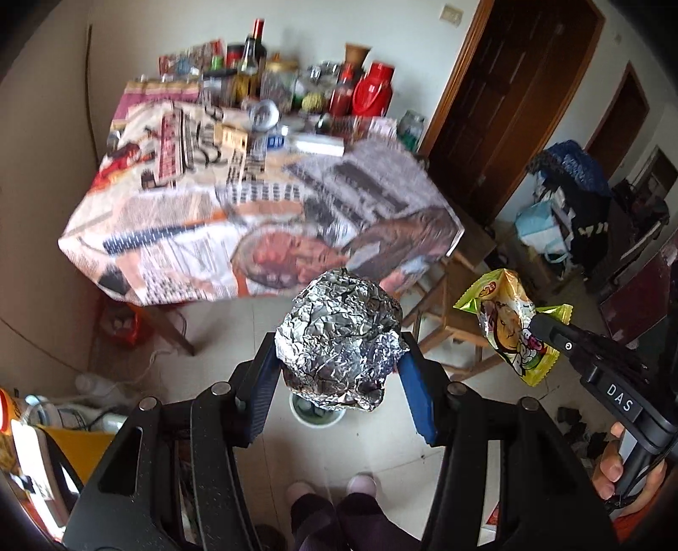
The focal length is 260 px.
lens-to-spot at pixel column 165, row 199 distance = 351 mm.
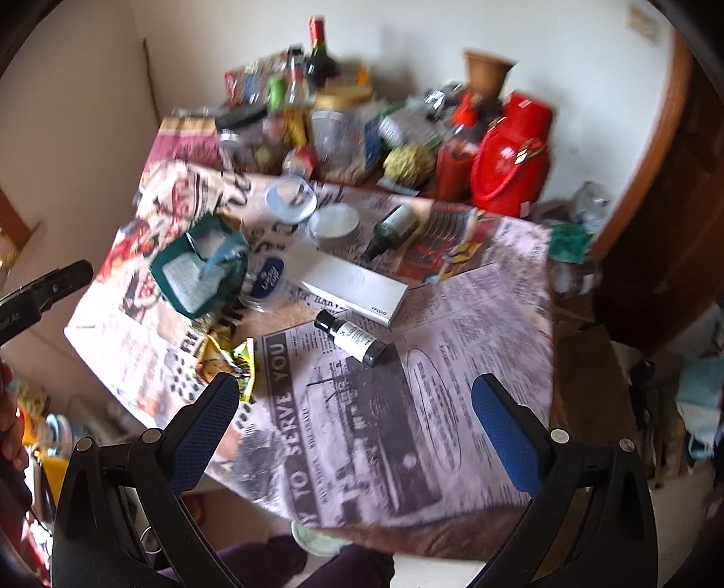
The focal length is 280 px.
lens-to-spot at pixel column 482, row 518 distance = 171 mm.
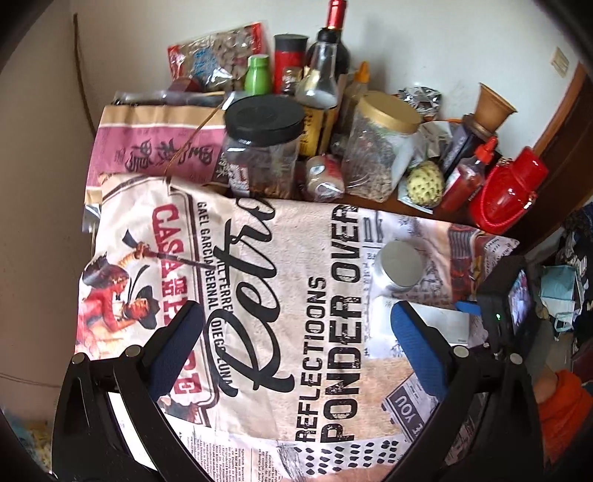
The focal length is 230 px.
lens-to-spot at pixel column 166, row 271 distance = 257 mm.
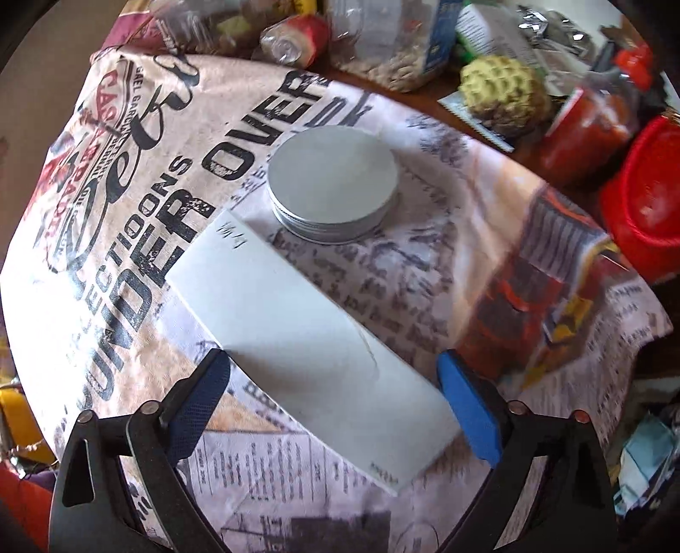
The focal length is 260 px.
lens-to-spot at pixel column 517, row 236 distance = 130 mm.
